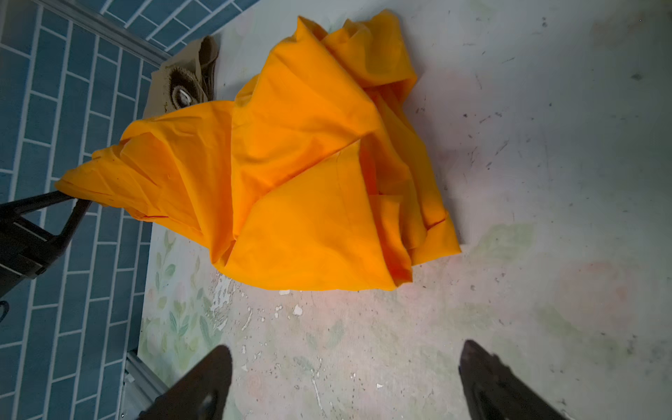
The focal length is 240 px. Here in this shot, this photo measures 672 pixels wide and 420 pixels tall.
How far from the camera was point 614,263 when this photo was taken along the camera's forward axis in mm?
164

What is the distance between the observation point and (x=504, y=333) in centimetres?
19.4

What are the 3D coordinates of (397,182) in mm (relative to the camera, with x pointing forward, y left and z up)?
(208, -49, 29)

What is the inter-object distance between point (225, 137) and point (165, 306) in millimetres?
457

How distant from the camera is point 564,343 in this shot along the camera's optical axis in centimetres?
17.4

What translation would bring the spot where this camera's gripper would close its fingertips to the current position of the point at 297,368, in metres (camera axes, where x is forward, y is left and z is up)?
(0.214, 0.056, -0.134)

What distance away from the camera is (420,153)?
223 mm

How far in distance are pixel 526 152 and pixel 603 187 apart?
53 mm

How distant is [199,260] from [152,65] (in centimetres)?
52.3

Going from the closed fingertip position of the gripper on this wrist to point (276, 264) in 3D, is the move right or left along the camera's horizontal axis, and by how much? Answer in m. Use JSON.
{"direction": "left", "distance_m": 0.063}

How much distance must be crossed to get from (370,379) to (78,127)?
2.488ft

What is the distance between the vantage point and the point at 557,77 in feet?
0.621

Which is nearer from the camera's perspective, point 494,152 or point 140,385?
point 494,152

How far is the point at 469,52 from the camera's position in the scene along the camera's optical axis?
0.747ft

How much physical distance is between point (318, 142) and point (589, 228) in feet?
0.723

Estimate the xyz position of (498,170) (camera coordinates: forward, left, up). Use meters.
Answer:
(0.206, -0.137, 0.038)

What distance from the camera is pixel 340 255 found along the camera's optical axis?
0.655ft

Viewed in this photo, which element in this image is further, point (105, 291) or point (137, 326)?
point (137, 326)

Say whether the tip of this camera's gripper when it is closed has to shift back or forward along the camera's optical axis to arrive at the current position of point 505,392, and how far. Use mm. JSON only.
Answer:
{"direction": "back", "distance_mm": 27}

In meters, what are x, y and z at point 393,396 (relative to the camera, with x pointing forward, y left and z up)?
(0.238, -0.053, -0.170)

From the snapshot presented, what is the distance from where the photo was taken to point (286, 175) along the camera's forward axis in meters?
0.237

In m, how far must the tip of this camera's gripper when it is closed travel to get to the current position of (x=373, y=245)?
0.102

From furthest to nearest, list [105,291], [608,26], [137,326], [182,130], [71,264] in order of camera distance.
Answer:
[137,326]
[105,291]
[71,264]
[182,130]
[608,26]

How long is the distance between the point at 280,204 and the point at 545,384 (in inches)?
9.87

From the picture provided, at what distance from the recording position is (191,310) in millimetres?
470

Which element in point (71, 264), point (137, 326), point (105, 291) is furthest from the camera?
point (137, 326)

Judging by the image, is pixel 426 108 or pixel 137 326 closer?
pixel 426 108
